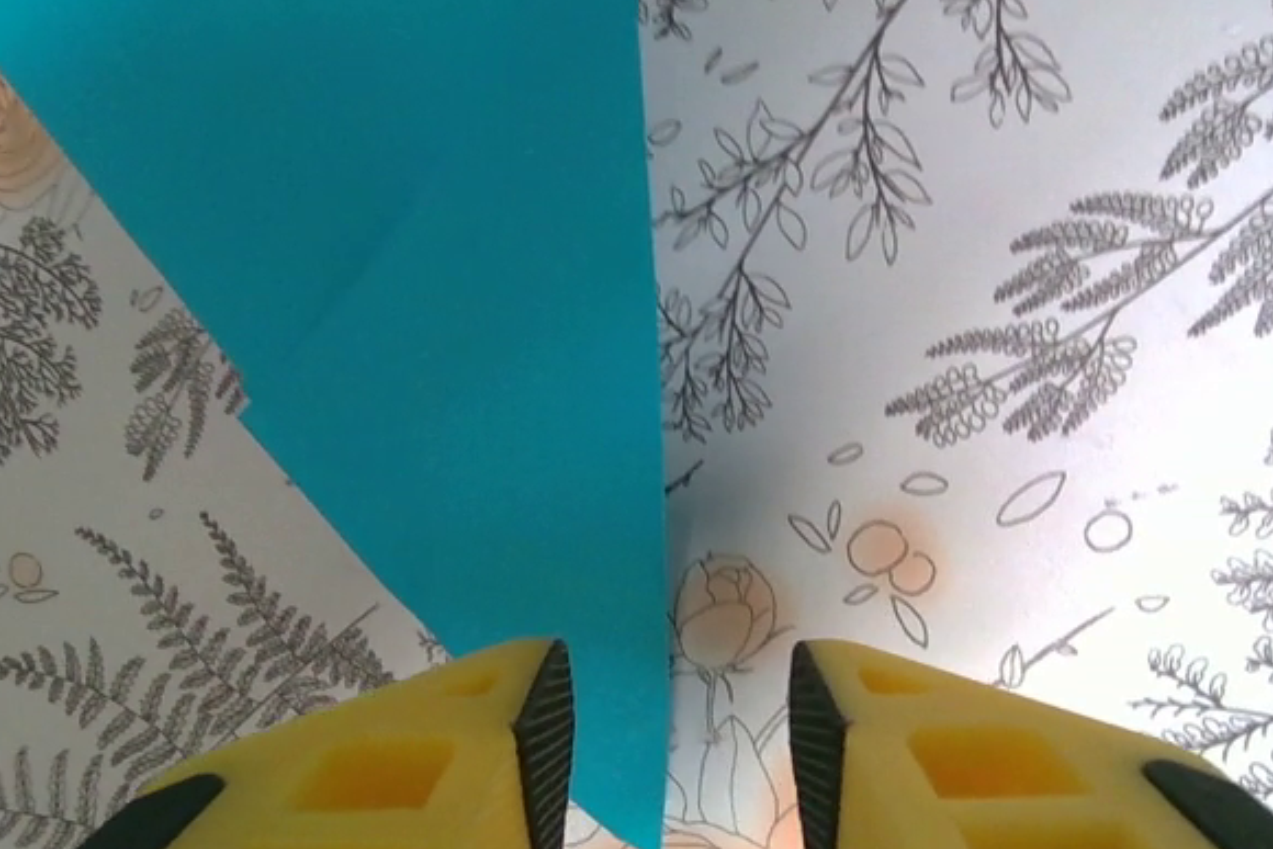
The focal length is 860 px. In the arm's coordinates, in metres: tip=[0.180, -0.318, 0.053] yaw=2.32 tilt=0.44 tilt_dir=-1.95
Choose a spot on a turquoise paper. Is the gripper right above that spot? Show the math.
Turquoise paper: pixel (336, 66)
Where the gripper would land: (730, 570)
Error right in the picture ≈ -0.063 m
Error up in the picture ≈ 0.082 m
Picture right, in the arm's axes = (cos(yaw), sin(yaw)) = (cos(2.32), sin(2.32)) = (-0.681, 0.732)
Picture up, in the arm's axes = (-sin(yaw), cos(yaw)) = (-0.732, -0.681)
Move = error right × picture right + error up × picture up = -0.063 × (-0.681, 0.732) + 0.082 × (-0.732, -0.681) = (-0.017, -0.102) m
Goal = tip + move = (0.180, -0.318) + (-0.017, -0.102) = (0.163, -0.420) m
Length of the move = √((-0.017)² + (-0.102)²) = 0.103 m
Lined up (within 0.02 m)? 0.103 ≥ 0.02, so no
